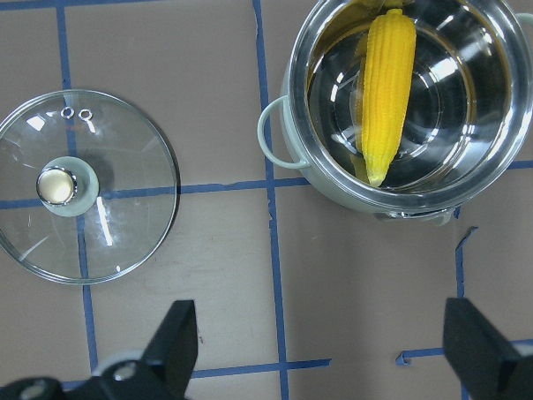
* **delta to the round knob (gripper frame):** Left by 270 millimetres, up by 10 millimetres, forward by 287 millimetres.
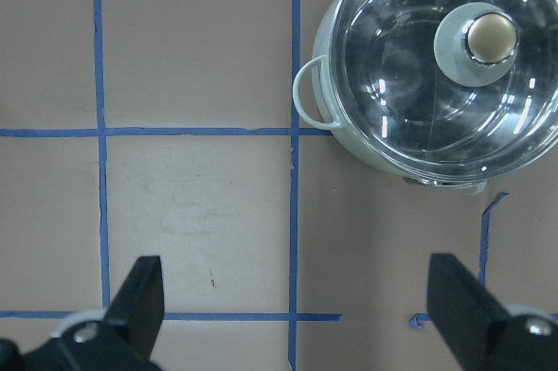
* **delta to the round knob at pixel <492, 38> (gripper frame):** Right by 161 millimetres, up by 92 millimetres, forward by 209 millimetres.
